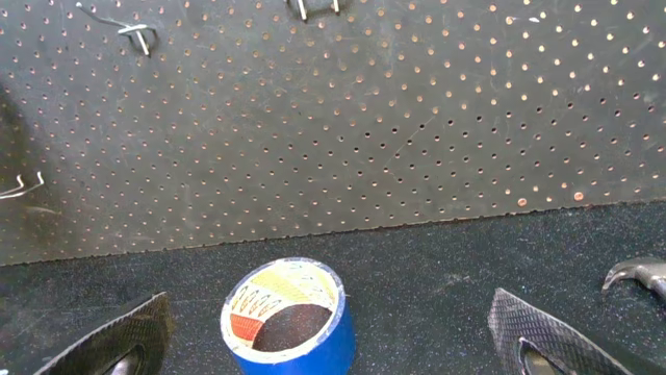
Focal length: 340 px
Give the vertical distance between the gripper's pointing direction and the blue tape roll in the hand-mounted camera view. Answer in a sentence. To line the gripper up with the blue tape roll in its own frame, it must move 0.116 meters down.
Tell me how much farther the gripper must advance to line up with the blue tape roll. Answer in a sentence. Depth-wise, along the approach, the blue tape roll lies in front of the fingers by 0.064 meters.
Is the hammer at a distance of less than 0.4 meters from the tips of the gripper fingers? Return a boolean. true
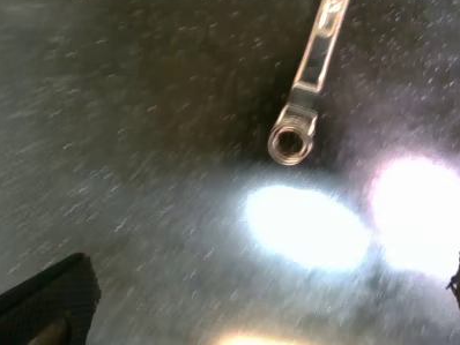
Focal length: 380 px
Tell me how much farther the gripper must advance to line up with the shiny metal wrench. Answer in a sentence. Depth-wise, along the approach, the shiny metal wrench lies in front of the fingers by 0.092 meters.
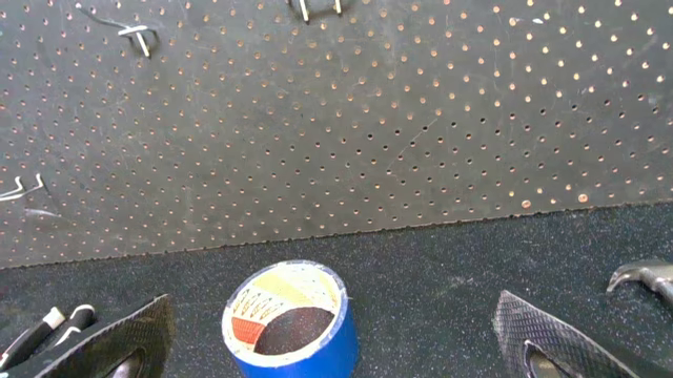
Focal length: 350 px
Tell me how much farther the gripper must advance to line up with the blue tape roll. Answer in a sentence. Depth-wise, along the approach, the blue tape roll lies in front of the fingers by 0.064 meters.
